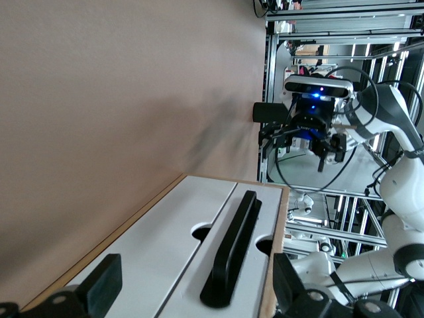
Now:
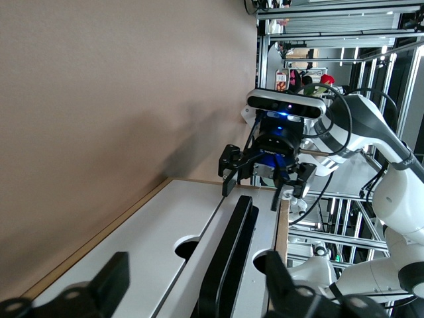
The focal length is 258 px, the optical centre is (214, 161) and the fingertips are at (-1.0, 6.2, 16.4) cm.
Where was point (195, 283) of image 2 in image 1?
[209, 259]
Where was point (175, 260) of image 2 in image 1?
[193, 240]
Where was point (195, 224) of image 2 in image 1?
[208, 213]
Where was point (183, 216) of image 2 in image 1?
[198, 206]
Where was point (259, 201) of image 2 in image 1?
[262, 196]
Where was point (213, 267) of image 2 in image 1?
[223, 246]
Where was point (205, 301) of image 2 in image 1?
[217, 269]
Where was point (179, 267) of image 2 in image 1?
[196, 246]
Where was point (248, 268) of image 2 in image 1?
[251, 249]
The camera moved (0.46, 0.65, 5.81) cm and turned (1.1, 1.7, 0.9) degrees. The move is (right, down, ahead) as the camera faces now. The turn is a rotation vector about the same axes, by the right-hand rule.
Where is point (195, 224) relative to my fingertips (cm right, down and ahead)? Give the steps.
Match in image 1: (208, 213)
Lens distortion: small
With the camera's turn undone = (208, 213) rotated by (-1.1, -1.7, -0.9) degrees = (201, 218)
Disparity in x = 201 − 195 = 6 px, too small to triangulate
Depth ≈ 31.7 cm
Right of the camera = (x − centre x) × depth / focal length = (195 − 214) × 31.7 / 258 = -2.3 cm
Down from the camera = (y − centre y) × depth / focal length = (224 − 161) × 31.7 / 258 = 7.7 cm
Offset = (right, down, depth) − fingertips = (-2.3, 7.7, 31.7) − (-1.0, 6.2, 16.4) = (-1.3, 1.5, 15.3) cm
Between the fingers? no
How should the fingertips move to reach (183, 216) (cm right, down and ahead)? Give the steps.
Match in image 1: (198, 206)
Lens distortion: small
With the camera's turn undone = (198, 206) rotated by (-1.1, -1.7, -0.9) degrees = (191, 212)
Disparity in x = 191 − 183 = 8 px, too small to triangulate
Depth ≈ 33.6 cm
Right of the camera = (x − centre x) × depth / focal length = (183 − 214) × 33.6 / 258 = -4.0 cm
Down from the camera = (y − centre y) × depth / focal length = (216 − 161) × 33.6 / 258 = 7.2 cm
Offset = (right, down, depth) − fingertips = (-4.0, 7.2, 33.6) − (-1.0, 6.2, 16.4) = (-3.0, 1.0, 17.2) cm
Between the fingers? no
